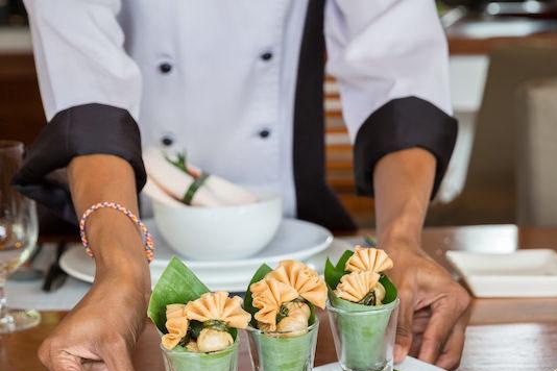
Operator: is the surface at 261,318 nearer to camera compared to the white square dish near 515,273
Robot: Yes
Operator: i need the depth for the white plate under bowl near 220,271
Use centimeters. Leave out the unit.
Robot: 148.3
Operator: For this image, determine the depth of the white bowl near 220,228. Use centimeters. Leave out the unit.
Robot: 149.4
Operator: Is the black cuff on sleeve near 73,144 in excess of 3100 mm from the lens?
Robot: No
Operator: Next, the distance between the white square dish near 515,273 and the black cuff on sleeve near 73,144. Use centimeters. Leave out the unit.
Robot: 46.3
